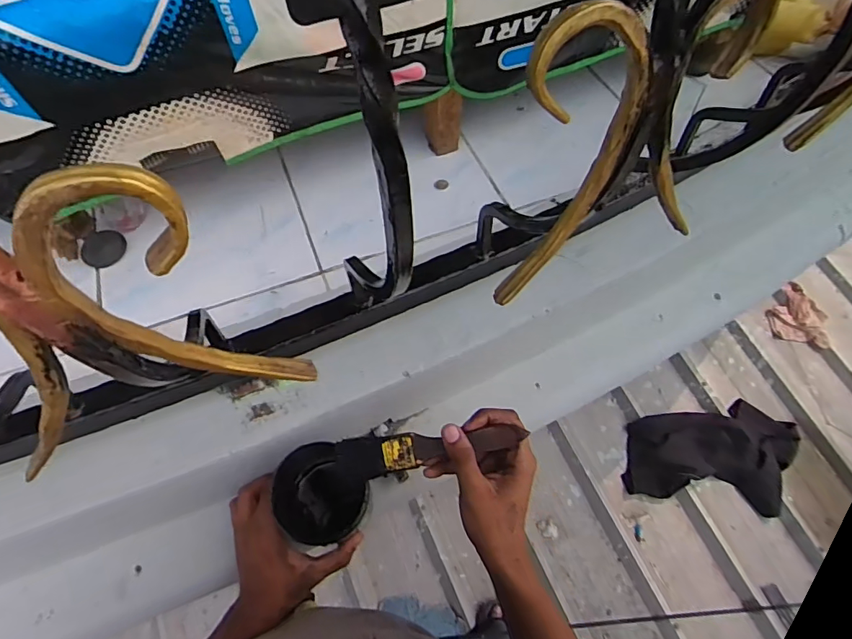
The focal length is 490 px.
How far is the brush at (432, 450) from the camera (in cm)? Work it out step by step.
Edge pixels: (337, 458), (517, 447)
Actual size across the line of sight ≈ 16.1 cm
Size in pixels = √((517 - 337)² + (458 - 447)²) = 180 px
Distance = focal length × actual size / size in pixels = 490 × 16.1 / 180 = 43.8 cm
